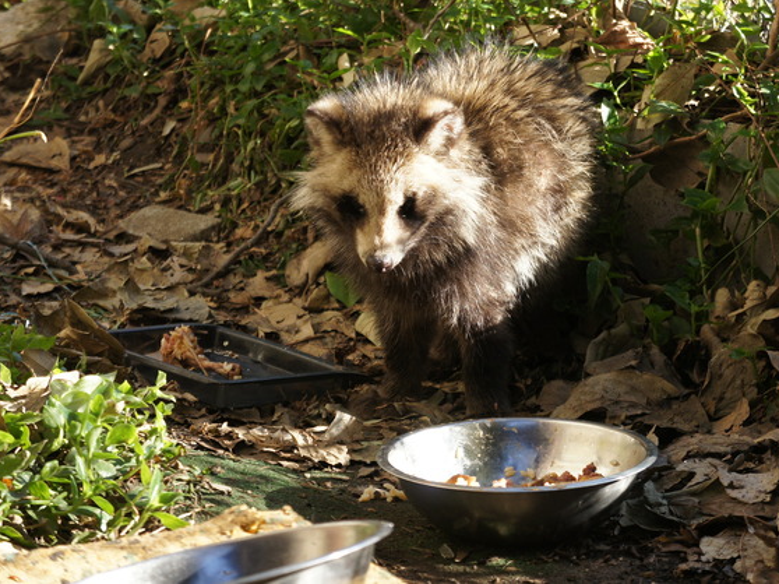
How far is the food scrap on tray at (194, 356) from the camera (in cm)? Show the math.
Edge pixels: (159, 343), (241, 367)
Real size ≈ 31.5 cm
Size in the image = √((241 − 159)² + (367 − 343)²) = 85 px
Focal length ≈ 1180 px
Depth = focal length × real size ÷ size in the image = 1180 × 31.5 ÷ 85 = 437.3 cm
